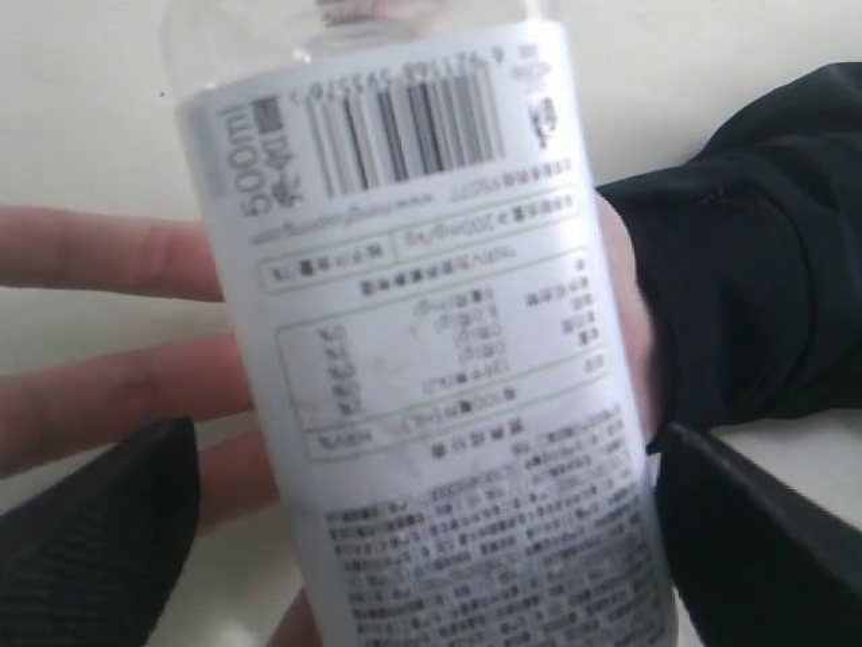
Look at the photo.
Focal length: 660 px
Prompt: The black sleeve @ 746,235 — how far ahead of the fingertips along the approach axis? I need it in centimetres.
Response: roughly 9.1cm

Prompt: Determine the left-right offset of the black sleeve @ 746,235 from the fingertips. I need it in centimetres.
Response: 9.3cm right

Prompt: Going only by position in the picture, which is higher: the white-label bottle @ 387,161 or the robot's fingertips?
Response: the white-label bottle @ 387,161

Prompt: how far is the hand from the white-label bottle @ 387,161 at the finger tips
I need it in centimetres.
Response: roughly 6.3cm

